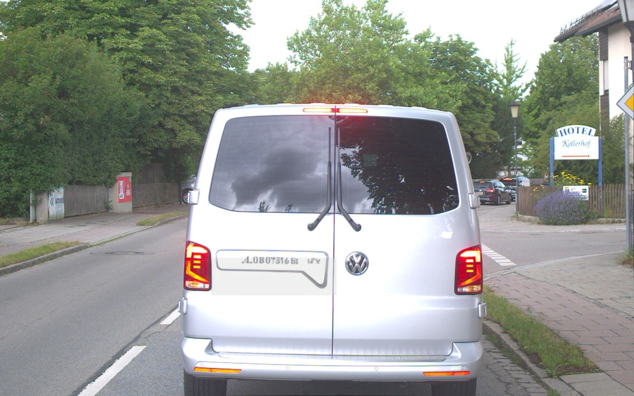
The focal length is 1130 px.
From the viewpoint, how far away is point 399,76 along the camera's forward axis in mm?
78909

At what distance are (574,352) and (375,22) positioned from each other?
71740 millimetres

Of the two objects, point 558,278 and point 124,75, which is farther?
point 124,75

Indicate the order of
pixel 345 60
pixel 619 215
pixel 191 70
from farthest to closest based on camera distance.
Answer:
1. pixel 345 60
2. pixel 191 70
3. pixel 619 215

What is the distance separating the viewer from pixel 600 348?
9.66 meters

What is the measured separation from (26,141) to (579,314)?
24.0 m

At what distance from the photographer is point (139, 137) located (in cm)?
4460

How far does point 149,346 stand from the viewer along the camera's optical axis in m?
10.1

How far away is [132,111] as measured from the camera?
4295 cm

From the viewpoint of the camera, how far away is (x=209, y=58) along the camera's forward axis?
4625 centimetres

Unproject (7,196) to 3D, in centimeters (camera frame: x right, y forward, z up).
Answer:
(-912, 3357, -6)

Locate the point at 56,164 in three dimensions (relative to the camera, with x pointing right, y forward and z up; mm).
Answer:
(-7633, 33420, 874)

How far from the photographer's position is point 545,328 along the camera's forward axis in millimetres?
10290

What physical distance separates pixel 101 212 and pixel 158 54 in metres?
8.68

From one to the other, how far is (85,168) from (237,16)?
15.2 meters

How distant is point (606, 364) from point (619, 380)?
1.46 feet

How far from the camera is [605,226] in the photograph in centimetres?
3066

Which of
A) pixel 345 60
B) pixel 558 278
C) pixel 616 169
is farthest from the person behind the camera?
pixel 345 60

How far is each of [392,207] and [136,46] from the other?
38.4 meters

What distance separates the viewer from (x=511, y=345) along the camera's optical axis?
10.0 meters

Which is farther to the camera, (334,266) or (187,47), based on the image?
(187,47)

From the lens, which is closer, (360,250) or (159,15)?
(360,250)

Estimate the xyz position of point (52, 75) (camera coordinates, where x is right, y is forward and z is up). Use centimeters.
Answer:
(-755, 3249, 338)
